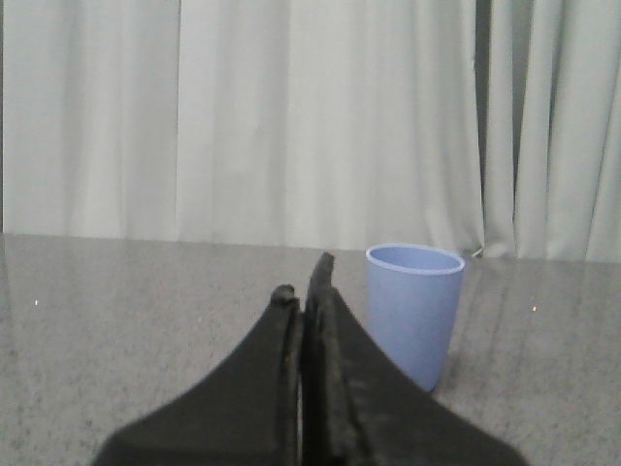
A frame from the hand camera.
* **camera-to-spot at <9, 411> distance (cm):** 34
* **the spot at <454, 295> distance from lens (cm):** 36
* **spatial distance the spot at <9, 411> to the spot at <506, 25> (cm):** 78
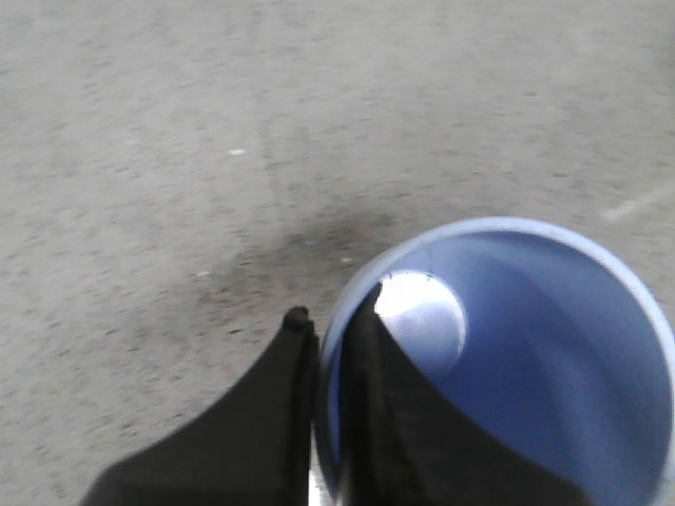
* **camera-to-spot at <192, 49> distance (cm):** 31
* **the spot at <49, 95> distance from lens (cm):** 30
* **spatial distance the spot at <546, 434> to the spot at <49, 95> (cm):** 31
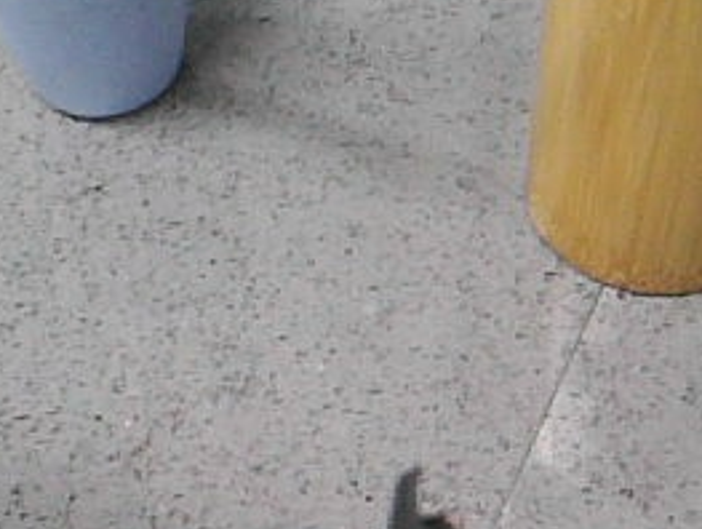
* **camera-to-spot at <601, 335> distance (cm):** 39
* **the spot at <105, 375> distance from lens (cm):** 39
* **spatial distance the spot at <158, 212> to the spot at <105, 375> (cm):** 6
